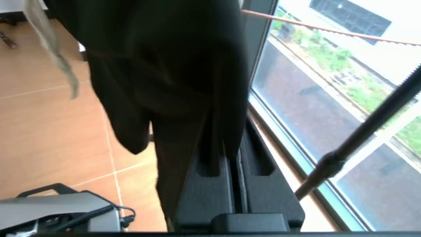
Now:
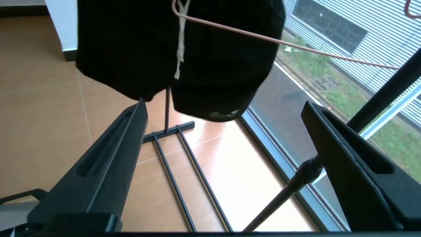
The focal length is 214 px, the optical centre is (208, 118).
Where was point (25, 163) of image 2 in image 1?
[46, 159]
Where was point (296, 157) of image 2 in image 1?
[314, 152]
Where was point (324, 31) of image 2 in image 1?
[344, 24]
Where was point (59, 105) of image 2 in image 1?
[77, 103]
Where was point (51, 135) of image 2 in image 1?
[70, 133]
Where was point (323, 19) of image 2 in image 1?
[342, 11]
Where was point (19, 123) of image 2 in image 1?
[40, 121]
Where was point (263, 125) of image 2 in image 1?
[278, 122]
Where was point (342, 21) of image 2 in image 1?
[363, 11]
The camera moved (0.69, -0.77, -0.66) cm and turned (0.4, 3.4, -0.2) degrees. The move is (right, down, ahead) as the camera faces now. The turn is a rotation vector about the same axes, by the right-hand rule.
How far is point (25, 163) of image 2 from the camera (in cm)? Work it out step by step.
Same point in image 1: (46, 159)
Lens distortion: small
Corrected for the turn = (46, 159) rotated by (-0.4, -3.4, 0.2) degrees = (25, 162)
Shift in y = 162 - 163 = -1 px, too small to triangulate
Depth ≈ 111.5 cm
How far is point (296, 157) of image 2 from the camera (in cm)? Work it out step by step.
Same point in image 1: (314, 152)
Lens distortion: small
Corrected for the turn = (314, 152) rotated by (-0.4, -3.4, 0.2) degrees = (299, 153)
Shift in y = 153 - 157 = -4 px, too small to triangulate
Depth ≈ 117.4 cm
